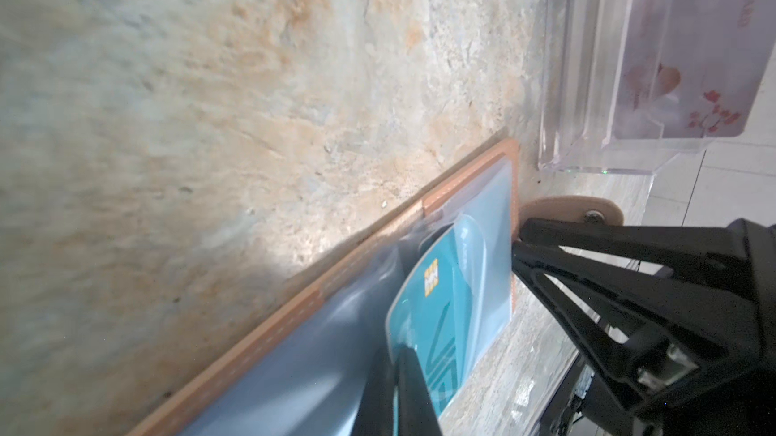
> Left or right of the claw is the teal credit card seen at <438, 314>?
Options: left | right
right
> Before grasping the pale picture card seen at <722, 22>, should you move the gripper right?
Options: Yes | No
Yes
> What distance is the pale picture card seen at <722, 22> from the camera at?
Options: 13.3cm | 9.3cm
13.3cm
